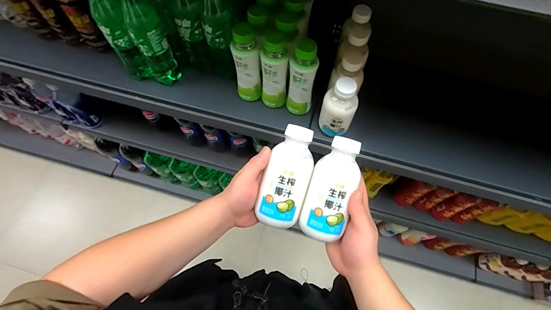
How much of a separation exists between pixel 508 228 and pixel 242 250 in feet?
3.562

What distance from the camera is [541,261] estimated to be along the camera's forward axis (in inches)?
39.70

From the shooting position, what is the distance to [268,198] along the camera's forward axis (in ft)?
1.261

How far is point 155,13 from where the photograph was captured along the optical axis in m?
0.560

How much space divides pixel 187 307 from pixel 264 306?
9.6cm

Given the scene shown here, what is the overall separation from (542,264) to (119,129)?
5.644 ft

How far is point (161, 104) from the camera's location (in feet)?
2.232

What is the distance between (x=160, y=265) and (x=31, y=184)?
1607 millimetres

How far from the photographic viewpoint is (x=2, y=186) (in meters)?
1.534

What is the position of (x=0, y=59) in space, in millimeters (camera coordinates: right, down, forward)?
(-670, -233, 713)

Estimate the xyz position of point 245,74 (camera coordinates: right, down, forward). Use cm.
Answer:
(-6.0, -16.8, 58.0)

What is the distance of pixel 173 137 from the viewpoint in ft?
3.567

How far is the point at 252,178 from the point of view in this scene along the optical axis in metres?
0.387

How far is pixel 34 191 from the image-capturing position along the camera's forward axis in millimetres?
1509

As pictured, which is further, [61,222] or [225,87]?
[61,222]

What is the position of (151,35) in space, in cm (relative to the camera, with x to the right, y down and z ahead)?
(-23.6, -22.8, 54.1)

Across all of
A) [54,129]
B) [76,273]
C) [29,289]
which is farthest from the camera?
[54,129]

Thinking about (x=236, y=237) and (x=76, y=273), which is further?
(x=236, y=237)

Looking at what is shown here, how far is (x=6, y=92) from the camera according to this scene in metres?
0.983

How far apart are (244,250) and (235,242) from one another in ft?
0.192

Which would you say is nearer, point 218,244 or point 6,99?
point 6,99

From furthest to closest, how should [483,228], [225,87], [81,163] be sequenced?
[81,163] → [483,228] → [225,87]

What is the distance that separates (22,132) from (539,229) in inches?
89.15
